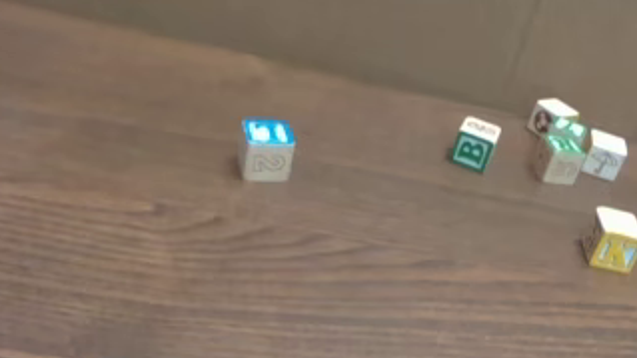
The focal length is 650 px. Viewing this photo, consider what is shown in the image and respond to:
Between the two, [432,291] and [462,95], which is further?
[462,95]

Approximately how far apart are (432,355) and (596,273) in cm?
15.7

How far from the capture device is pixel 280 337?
32.8 centimetres

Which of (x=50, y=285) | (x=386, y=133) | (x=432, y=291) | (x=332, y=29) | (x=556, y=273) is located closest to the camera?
(x=50, y=285)

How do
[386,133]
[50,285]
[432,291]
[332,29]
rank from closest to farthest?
1. [50,285]
2. [432,291]
3. [386,133]
4. [332,29]

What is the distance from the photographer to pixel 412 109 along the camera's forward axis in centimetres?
58.3

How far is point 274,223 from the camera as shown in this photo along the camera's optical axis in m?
0.406

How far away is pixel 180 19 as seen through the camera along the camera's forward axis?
2.045ft

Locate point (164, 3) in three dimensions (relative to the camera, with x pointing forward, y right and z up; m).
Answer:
(0.618, -0.138, 0.161)

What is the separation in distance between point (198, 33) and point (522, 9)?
0.988 feet

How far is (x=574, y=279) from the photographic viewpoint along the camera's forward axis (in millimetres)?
409

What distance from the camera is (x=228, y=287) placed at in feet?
1.160

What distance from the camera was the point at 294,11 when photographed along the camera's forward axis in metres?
0.602

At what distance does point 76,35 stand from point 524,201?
400 mm

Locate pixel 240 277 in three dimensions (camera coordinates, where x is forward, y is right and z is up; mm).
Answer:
(361, -41, -53)

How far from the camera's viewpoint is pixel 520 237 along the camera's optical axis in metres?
0.439

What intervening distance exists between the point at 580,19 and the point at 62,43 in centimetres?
44.9

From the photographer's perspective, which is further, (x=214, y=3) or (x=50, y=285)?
(x=214, y=3)

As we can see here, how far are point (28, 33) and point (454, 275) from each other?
1.335 feet

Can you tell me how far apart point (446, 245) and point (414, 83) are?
9.58 inches

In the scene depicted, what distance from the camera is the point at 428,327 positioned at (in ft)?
1.153

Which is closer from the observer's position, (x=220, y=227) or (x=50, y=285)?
(x=50, y=285)

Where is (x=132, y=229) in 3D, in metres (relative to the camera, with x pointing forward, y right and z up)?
(0.381, -0.102, -0.028)
